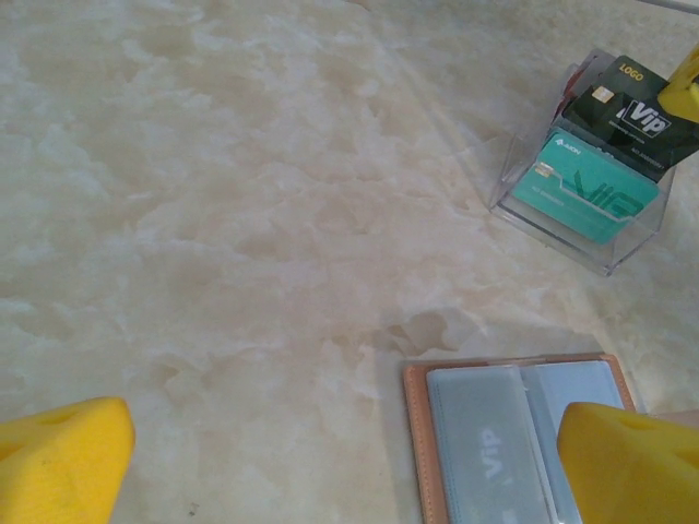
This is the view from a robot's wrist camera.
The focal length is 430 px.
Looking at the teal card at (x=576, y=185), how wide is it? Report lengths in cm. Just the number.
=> 5.7
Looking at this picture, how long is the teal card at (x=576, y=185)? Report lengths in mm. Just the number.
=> 84
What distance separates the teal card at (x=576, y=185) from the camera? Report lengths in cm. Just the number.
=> 31.0
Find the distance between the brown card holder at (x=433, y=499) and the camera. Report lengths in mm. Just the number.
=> 223
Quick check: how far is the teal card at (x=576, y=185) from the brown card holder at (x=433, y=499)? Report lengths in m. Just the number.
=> 0.235
